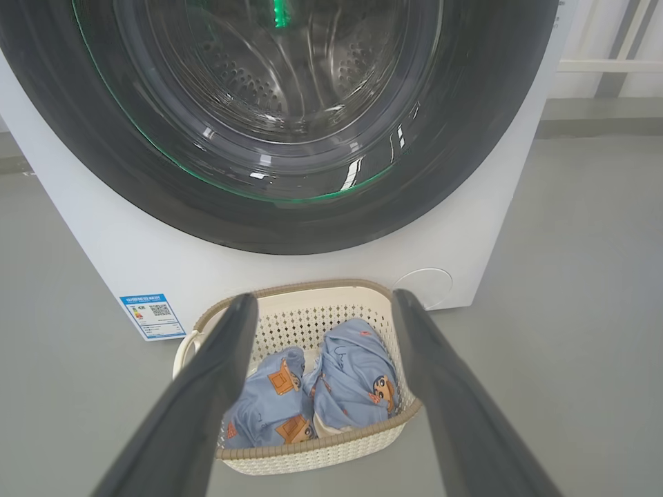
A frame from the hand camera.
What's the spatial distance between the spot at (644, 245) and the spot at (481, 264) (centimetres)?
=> It's about 50.4 cm.
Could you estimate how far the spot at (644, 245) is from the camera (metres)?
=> The spot at (644, 245) sits about 0.751 m away.
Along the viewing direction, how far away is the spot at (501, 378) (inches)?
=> I'd estimate 21.0 in.
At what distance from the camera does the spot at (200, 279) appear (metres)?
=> I'd say 0.502 m.
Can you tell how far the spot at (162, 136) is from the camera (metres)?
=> About 0.353 m from the camera.
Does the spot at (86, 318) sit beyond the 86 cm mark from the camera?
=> No.
